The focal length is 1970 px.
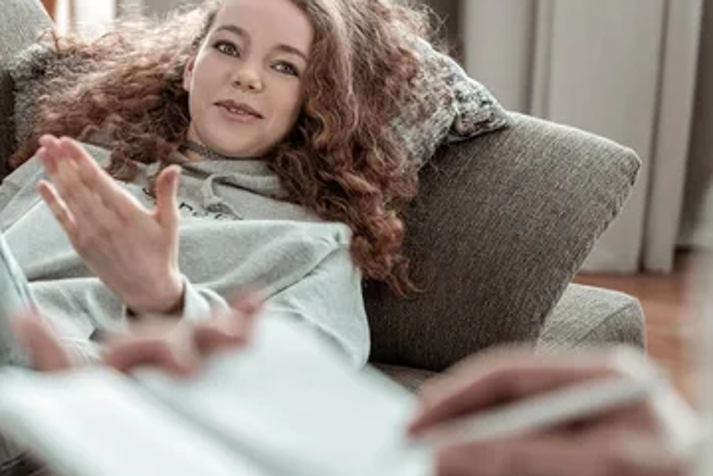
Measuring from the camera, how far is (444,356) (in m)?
2.26

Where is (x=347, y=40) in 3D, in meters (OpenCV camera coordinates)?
(-0.01, -0.23, 2.31)

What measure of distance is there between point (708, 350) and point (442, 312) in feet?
4.98

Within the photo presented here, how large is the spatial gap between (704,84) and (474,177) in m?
2.04

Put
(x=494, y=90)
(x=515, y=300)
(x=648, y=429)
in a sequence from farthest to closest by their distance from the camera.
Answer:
1. (x=494, y=90)
2. (x=515, y=300)
3. (x=648, y=429)

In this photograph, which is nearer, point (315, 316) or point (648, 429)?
point (648, 429)

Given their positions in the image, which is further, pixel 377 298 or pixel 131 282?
pixel 377 298

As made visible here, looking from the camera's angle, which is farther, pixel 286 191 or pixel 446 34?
pixel 446 34

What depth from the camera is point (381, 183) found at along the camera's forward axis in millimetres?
2269

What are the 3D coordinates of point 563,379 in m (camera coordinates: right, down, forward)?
(0.10, 0.07, 0.96)

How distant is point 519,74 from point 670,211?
0.43 meters

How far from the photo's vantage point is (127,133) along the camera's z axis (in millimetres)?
2340

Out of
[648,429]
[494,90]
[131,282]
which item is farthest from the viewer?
[494,90]

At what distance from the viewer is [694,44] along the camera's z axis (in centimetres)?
413

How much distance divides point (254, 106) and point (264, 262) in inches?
9.0

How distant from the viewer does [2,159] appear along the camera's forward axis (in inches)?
96.1

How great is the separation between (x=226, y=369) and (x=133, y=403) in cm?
8

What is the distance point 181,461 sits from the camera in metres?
0.89

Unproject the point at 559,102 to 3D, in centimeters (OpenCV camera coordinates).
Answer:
(43, -29, 419)

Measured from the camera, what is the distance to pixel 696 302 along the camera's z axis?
79 cm

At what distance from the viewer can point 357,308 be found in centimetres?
217

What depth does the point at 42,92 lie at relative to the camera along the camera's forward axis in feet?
7.94

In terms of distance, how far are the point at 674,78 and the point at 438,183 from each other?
6.27 feet
